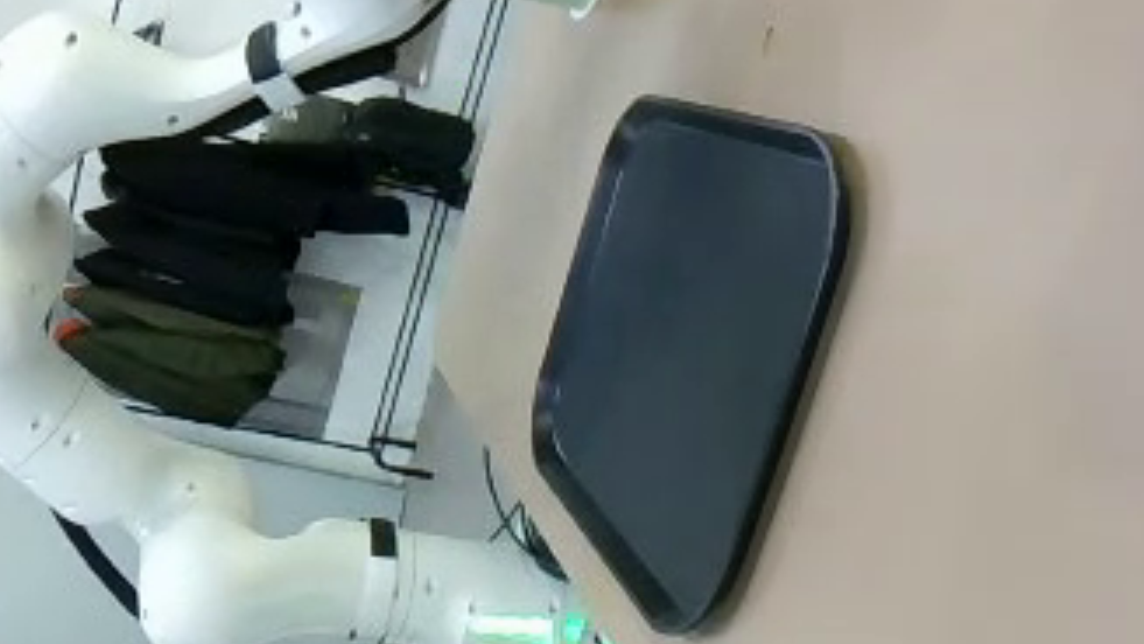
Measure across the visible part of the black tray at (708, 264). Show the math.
True size ≈ 26.6 cm
Edge pixels: (616, 576), (751, 115)
Apparent size = sqrt((751 - 616)^2 + (576 - 115)^2) = 480 px
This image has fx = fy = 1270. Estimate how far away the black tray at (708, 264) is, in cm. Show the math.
Distance from the camera = focal length * true size / apparent size = 1270 * 26.6 / 480 = 70.4 cm
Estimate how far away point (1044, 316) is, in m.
0.420
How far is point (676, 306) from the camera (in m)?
0.721
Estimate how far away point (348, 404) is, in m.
4.714
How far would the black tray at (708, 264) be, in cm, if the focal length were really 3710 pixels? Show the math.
Distance from the camera = focal length * true size / apparent size = 3710 * 26.6 / 480 = 205.6 cm
